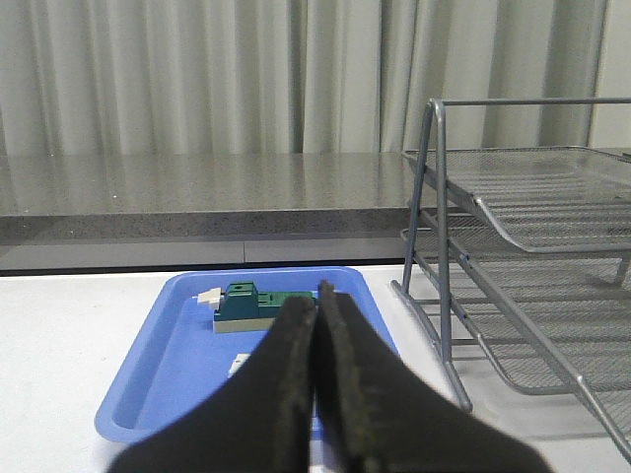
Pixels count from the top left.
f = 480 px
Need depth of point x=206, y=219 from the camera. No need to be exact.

Somewhere near 29in.

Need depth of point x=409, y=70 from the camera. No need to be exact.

Somewhere near 48in.

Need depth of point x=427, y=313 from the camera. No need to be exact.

Somewhere near 24in.

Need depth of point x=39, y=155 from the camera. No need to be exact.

Somewhere near 50in.

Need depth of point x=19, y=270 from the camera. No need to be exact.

Somewhere near 30in.

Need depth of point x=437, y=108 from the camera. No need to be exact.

Somewhere near 19in.

